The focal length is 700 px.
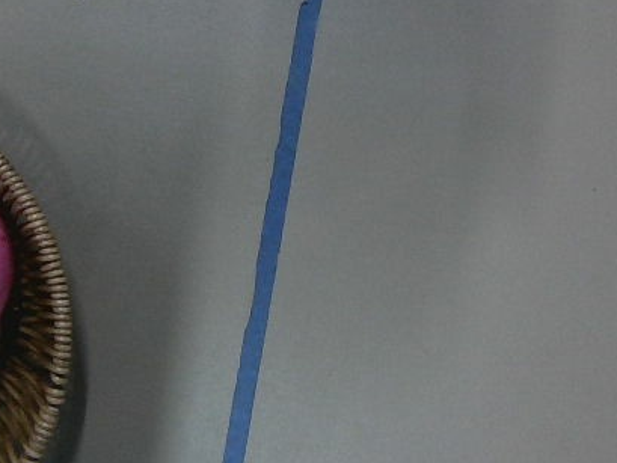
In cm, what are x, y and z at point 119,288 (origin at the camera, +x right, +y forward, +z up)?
(-9.0, 33.2, -2.7)

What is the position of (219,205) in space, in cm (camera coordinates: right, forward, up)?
(-4.3, 33.3, 1.2)

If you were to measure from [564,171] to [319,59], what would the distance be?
129 mm

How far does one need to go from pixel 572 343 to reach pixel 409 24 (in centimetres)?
17.2

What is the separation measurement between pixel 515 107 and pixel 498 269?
0.078 meters

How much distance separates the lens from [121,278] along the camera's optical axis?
1.089 feet

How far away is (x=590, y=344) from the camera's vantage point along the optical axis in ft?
1.118

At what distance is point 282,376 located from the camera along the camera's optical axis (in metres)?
0.337

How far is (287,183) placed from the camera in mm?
333

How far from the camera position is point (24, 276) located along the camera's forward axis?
29.8 centimetres

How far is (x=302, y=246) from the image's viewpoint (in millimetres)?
335

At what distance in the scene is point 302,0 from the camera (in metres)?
0.330

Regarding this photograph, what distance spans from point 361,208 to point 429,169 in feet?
0.123

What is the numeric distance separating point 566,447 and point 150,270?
0.717 feet

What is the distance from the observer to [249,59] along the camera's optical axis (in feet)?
1.083

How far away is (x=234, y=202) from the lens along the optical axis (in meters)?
0.333

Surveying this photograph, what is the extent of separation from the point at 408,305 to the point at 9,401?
7.41 inches

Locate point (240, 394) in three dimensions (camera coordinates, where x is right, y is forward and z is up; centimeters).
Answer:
(-3.3, 33.7, -7.9)
